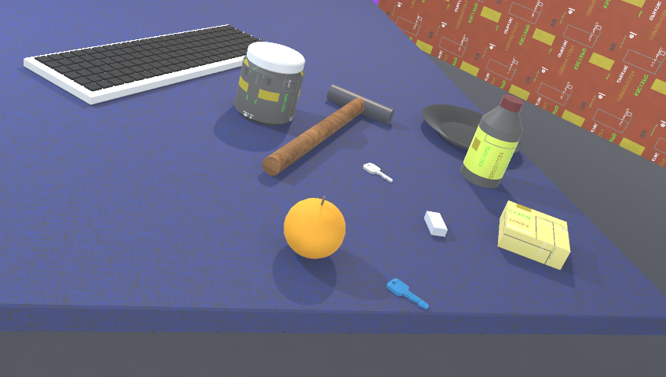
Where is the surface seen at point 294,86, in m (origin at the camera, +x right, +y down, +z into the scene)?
(-0.054, -0.142, 0.871)

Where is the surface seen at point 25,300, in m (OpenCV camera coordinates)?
(-0.247, 0.090, 0.500)

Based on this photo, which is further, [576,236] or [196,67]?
[196,67]

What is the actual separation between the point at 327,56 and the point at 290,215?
2.183 feet

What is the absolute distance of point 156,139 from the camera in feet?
2.542

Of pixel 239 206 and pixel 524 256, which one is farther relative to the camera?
pixel 524 256

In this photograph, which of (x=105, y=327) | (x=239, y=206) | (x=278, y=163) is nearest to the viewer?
(x=105, y=327)

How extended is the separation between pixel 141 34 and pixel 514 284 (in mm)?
743

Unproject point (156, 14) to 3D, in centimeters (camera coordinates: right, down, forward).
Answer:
(-33.2, -32.7, 117.3)

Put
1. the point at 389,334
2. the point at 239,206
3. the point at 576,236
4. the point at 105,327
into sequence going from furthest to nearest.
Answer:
the point at 389,334 > the point at 576,236 > the point at 239,206 > the point at 105,327

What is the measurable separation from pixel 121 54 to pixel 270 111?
251 mm

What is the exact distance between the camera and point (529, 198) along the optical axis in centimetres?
91.4

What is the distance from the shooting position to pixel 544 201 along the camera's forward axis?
918mm

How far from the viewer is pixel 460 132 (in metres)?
1.055

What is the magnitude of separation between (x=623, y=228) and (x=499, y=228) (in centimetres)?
187.2

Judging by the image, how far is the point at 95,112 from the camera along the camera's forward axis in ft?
2.597

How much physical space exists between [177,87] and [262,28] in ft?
1.317

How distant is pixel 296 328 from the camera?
58.7 cm

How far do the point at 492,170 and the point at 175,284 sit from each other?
507 mm

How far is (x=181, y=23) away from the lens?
116.4 centimetres

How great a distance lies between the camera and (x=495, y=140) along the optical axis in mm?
869

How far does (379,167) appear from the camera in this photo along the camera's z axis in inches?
34.26

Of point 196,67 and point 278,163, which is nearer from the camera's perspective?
point 278,163
